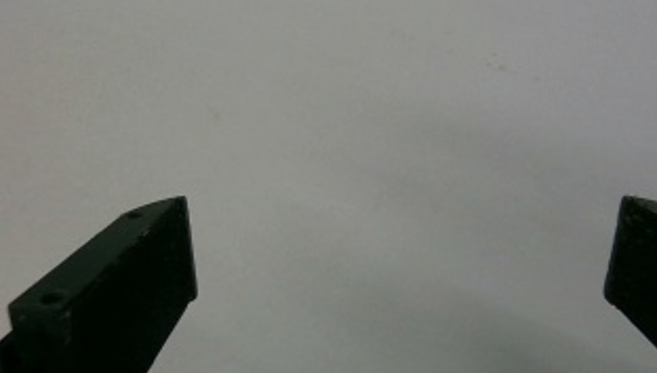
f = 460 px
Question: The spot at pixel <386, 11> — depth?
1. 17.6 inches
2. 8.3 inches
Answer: 2

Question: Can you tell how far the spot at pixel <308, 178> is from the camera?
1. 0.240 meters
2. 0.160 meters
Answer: 2

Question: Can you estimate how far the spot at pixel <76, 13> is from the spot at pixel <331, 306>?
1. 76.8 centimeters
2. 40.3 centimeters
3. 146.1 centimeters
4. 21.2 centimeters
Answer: 4

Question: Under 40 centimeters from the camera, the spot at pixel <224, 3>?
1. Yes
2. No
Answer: 1

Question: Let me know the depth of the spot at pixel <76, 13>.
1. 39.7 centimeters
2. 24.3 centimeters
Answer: 2

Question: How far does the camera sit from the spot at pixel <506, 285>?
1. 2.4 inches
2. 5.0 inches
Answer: 2

